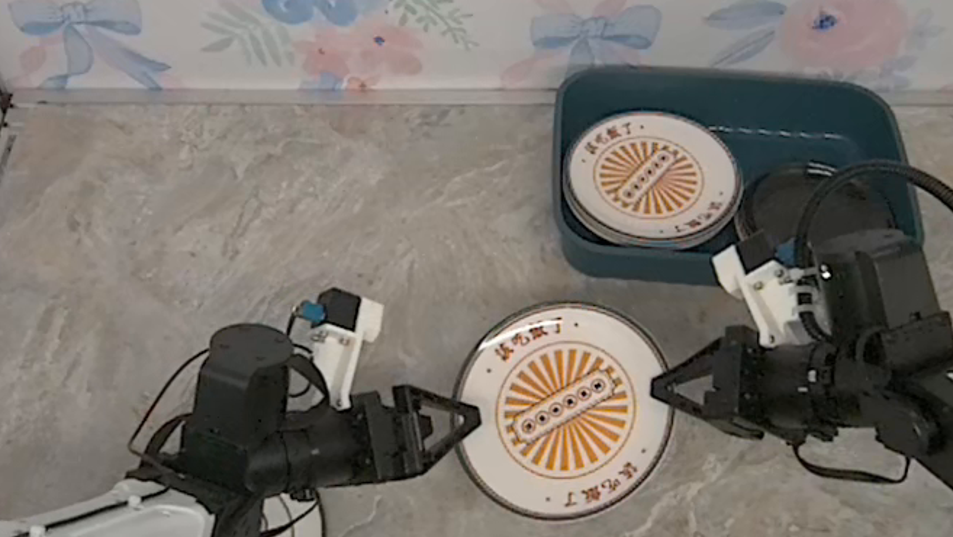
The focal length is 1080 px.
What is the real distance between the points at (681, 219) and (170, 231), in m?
0.520
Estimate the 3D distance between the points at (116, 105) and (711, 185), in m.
0.663
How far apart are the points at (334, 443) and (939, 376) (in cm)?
40.3
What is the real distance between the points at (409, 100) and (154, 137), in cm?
28.7
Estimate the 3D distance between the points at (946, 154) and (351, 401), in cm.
76.1
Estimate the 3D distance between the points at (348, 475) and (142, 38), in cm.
63.0
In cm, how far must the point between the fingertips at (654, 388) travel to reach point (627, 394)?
2.4
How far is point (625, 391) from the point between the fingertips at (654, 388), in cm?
2.6
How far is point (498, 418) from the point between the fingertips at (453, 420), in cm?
3.6
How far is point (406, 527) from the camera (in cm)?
91.6
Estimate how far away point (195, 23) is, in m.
1.196
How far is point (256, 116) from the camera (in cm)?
121.6
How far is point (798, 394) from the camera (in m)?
0.725
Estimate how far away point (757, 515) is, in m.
0.927
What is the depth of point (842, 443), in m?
0.969
